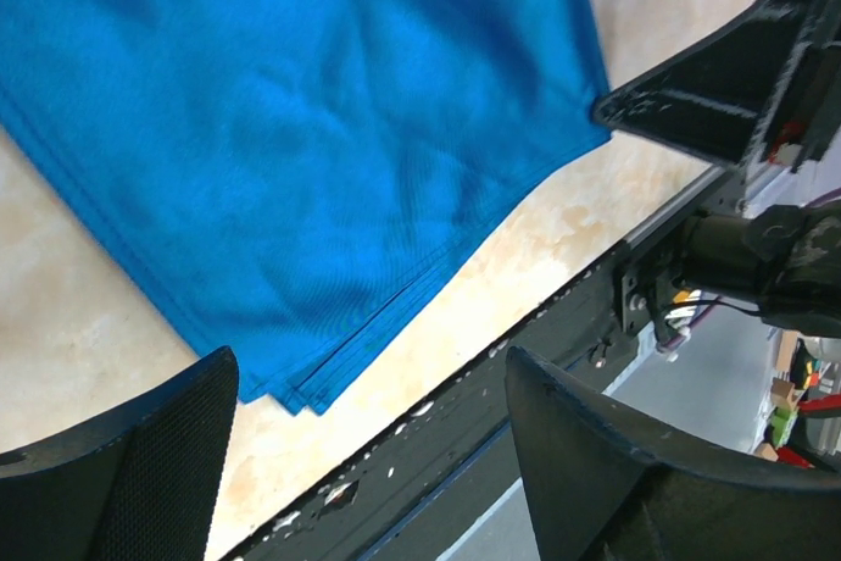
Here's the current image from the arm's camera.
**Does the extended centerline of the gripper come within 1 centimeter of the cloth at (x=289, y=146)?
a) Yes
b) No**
b

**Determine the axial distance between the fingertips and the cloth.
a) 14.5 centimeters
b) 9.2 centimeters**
b

